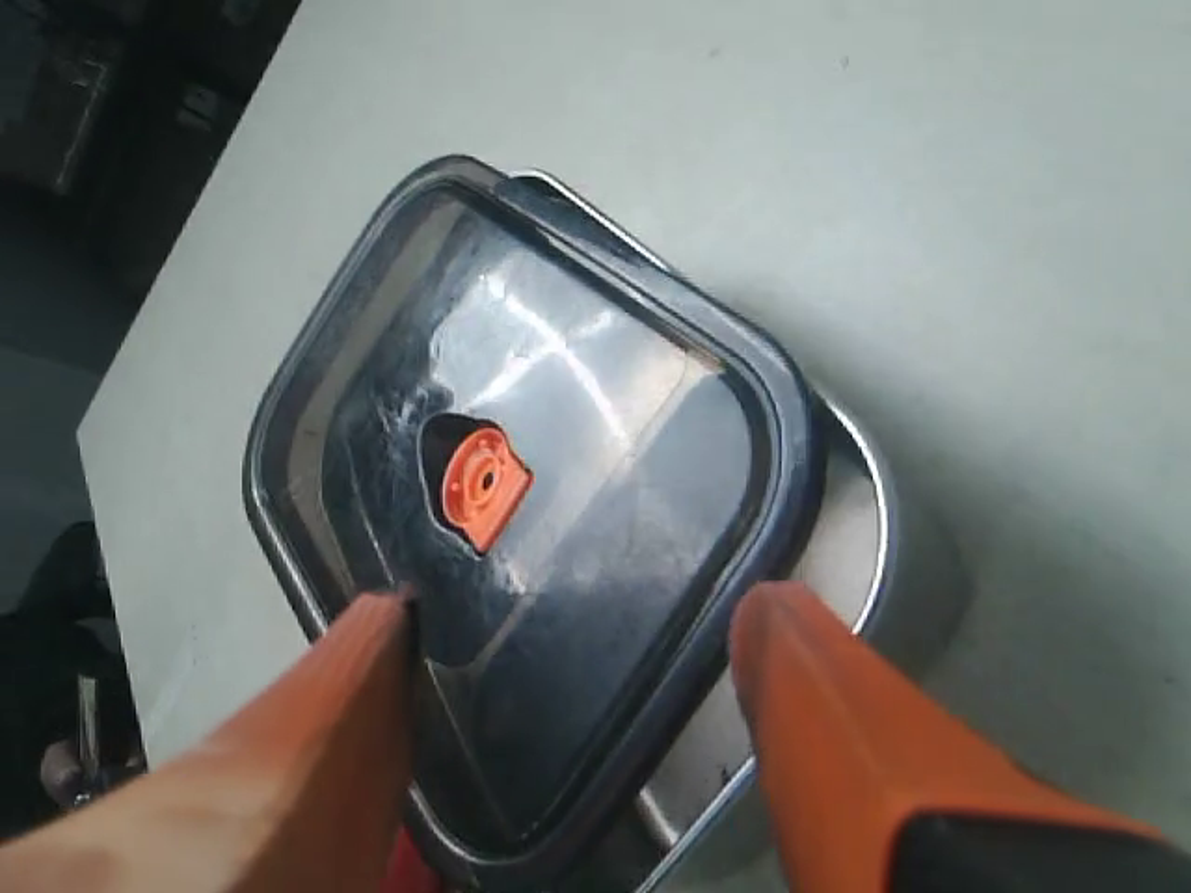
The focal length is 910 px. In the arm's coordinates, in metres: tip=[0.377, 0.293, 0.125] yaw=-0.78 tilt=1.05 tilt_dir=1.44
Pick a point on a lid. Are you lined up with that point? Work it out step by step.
Lid: pixel (598, 426)
Going straight down, the gripper lands at: (1025, 725)
Gap right in the image ≈ -0.069 m
Gap up in the image ≈ 0.071 m
Image right, in the arm's axes = (cos(yaw), sin(yaw)) = (cos(-0.78), sin(-0.78)) = (0.711, -0.703)
Image up, in the arm's axes = (-sin(yaw), cos(yaw)) = (0.703, 0.711)
Move = gap right × image right + gap up × image up = -0.069 × (0.711, -0.703) + 0.071 × (0.703, 0.711) = (0.001, 0.099) m
Target = tip + move = (0.377, 0.293) + (0.001, 0.099) = (0.378, 0.392) m
Length of the move = √(0.001² + 0.099²) = 0.099 m
Lined up (within 0.02 m)? 0.099 ≥ 0.02, so no
